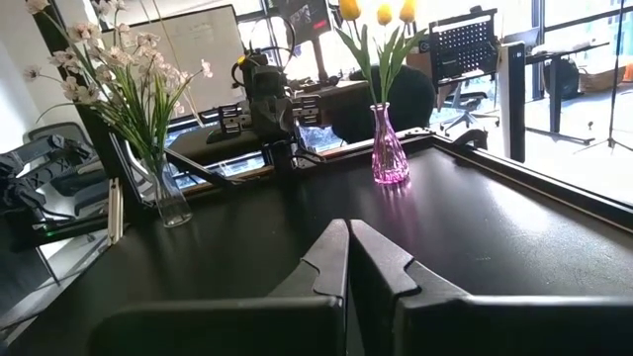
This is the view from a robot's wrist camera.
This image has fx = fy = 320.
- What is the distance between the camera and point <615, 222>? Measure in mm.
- 363 mm
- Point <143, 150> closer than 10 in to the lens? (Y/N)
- N
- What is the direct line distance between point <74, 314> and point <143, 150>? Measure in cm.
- 29.7 cm
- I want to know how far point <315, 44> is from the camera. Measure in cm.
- 128.5 cm
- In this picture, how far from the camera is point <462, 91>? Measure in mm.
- 3673 mm
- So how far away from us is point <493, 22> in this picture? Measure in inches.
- 88.7 in
